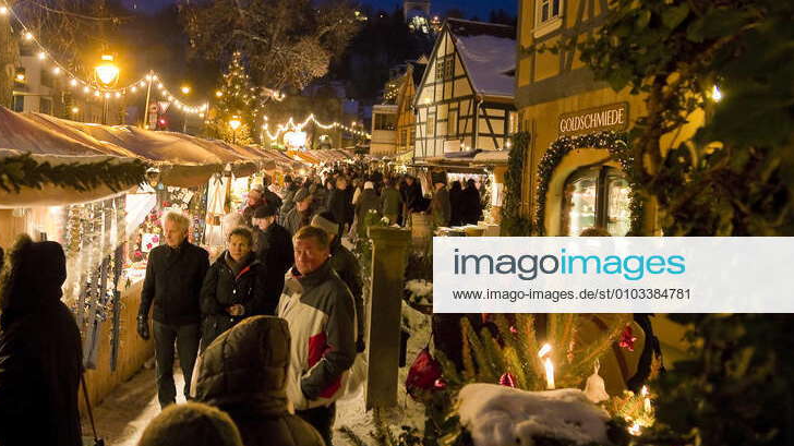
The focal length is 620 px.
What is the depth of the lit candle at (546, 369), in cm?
250.8
